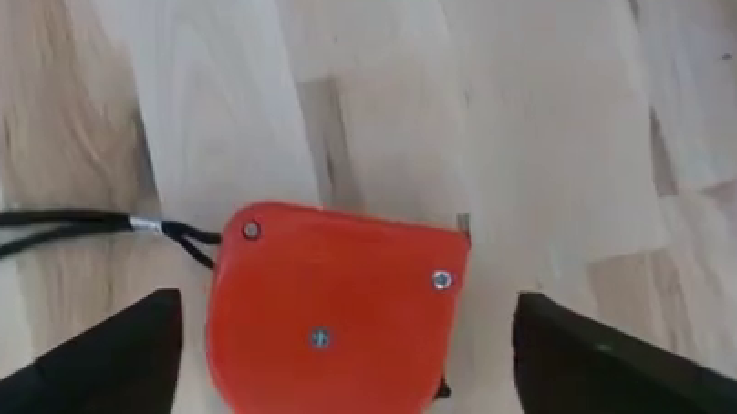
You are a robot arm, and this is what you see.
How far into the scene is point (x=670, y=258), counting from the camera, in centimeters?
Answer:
It's about 16.7 cm away.
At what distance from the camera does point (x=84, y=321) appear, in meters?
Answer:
Maybe 0.156 m.
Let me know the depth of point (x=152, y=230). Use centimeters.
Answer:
Around 15.9 cm.
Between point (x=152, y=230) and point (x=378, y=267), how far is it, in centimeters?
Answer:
Straight line: 6.6 cm.
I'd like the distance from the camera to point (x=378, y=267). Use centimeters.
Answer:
13.8 cm or so.
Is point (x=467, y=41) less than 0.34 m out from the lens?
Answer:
yep
